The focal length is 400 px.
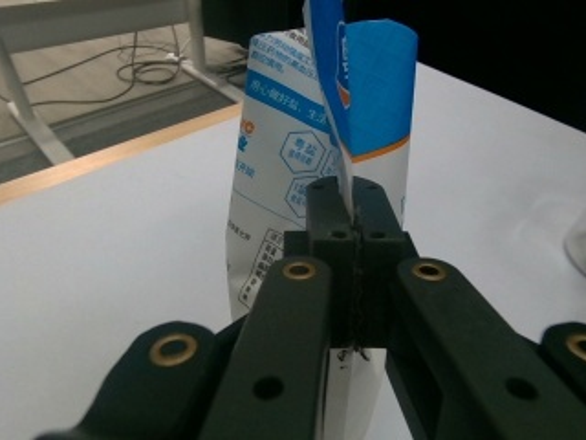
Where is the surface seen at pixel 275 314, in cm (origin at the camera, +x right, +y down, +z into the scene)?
(-0.3, 1.5, 6.5)

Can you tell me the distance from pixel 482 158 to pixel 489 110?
12.3 cm

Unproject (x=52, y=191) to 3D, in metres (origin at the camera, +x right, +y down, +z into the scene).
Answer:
(-0.189, -0.022, 0.321)

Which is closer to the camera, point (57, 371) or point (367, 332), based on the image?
point (367, 332)

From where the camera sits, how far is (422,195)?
35.5 centimetres

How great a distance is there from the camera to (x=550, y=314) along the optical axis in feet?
0.88

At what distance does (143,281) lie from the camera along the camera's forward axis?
0.870ft

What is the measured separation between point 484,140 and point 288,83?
0.38 meters

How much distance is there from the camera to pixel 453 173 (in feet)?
1.26

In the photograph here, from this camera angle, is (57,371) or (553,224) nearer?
(57,371)

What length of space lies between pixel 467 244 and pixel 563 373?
0.28m

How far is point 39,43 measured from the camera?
1392 mm

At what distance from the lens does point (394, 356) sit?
0.08m

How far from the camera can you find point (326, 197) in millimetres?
105

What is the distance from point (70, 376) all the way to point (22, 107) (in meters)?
1.59

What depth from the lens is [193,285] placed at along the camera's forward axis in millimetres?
266

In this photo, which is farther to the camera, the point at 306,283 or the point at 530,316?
the point at 530,316

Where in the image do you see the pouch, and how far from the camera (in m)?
[312, 165], 0.134 m
